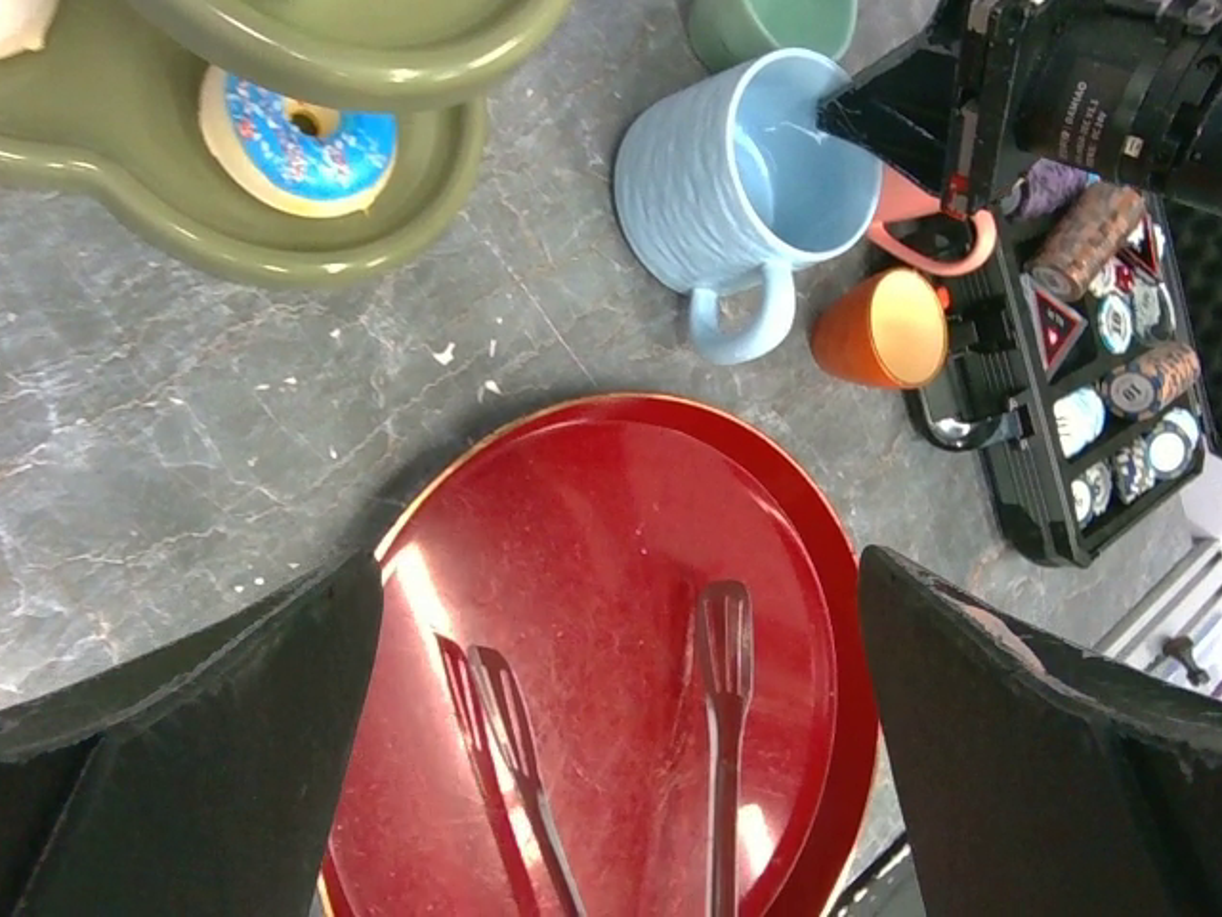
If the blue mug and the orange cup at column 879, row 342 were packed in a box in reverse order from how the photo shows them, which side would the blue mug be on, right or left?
right
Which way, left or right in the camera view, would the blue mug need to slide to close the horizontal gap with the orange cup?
right
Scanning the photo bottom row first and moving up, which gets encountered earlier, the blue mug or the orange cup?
the orange cup
